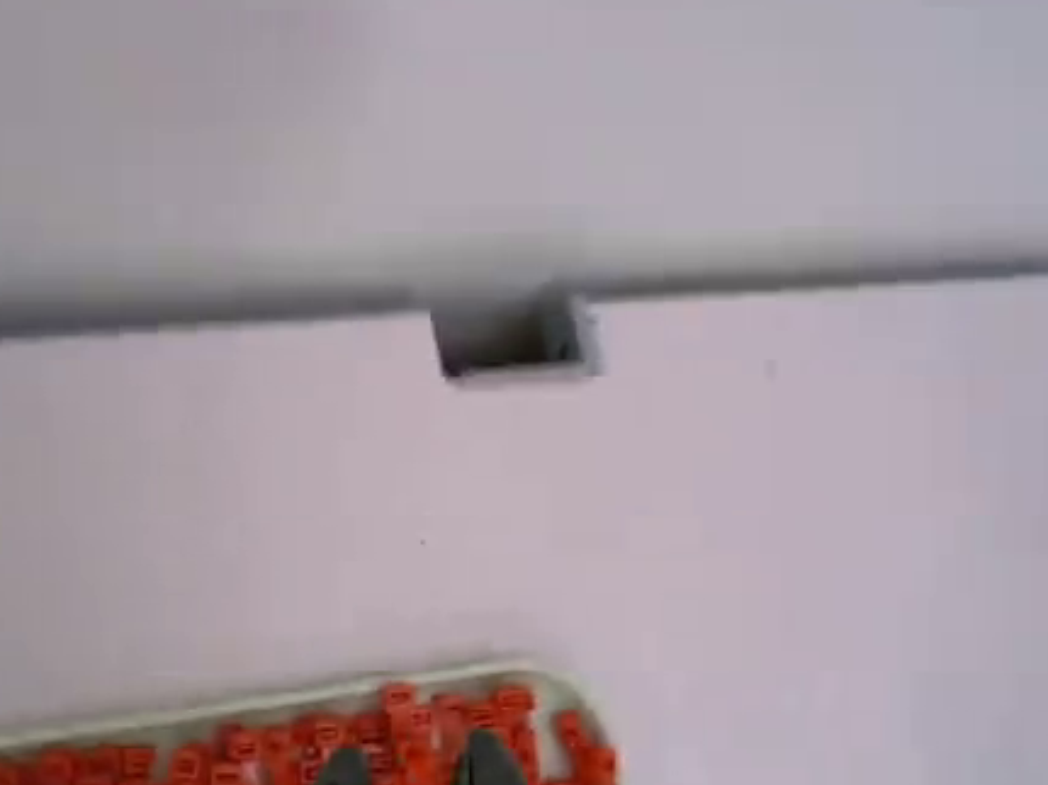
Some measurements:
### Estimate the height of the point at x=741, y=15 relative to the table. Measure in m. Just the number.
0.141

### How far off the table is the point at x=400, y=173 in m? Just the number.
0.068

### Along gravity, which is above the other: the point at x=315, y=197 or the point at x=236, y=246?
point at x=315, y=197

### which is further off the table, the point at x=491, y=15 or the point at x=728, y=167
point at x=491, y=15

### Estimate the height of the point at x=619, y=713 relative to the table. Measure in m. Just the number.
0.000

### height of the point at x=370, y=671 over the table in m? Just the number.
0.000

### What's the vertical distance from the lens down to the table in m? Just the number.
0.317

